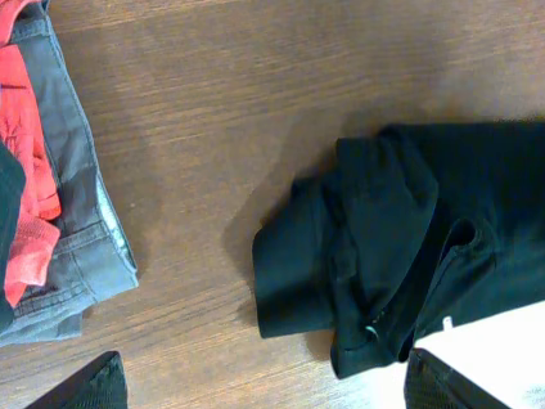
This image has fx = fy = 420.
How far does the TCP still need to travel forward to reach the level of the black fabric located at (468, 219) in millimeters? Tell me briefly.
274 millimetres.
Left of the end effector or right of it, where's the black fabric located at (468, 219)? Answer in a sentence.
That's right.
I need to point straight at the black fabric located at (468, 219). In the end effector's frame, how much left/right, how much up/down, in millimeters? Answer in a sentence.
Move the gripper 182 millimetres to the right and 91 millimetres down.
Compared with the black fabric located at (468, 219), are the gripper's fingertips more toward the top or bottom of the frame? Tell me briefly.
The gripper's fingertips are closer to the bottom edge than the black fabric located at (468, 219).
